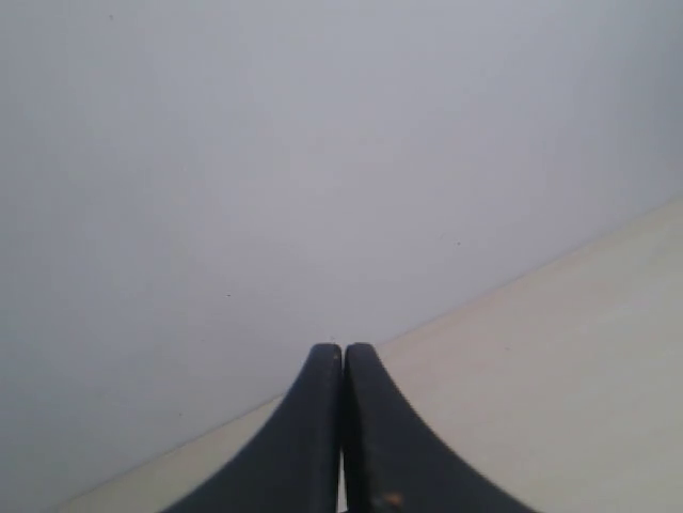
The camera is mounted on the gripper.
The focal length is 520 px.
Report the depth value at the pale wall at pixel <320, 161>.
Roughly 25.1 inches.
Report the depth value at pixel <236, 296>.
Roughly 26.9 inches.
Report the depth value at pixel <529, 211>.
Roughly 26.1 inches.
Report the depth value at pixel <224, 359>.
Roughly 27.9 inches.
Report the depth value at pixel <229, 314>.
Roughly 27.2 inches.
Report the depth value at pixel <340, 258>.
Roughly 26.5 inches.
